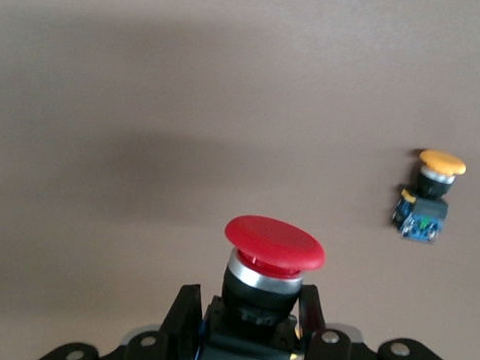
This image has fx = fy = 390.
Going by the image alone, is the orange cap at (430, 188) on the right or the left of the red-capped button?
right
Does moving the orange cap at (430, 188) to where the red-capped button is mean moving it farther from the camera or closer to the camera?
closer
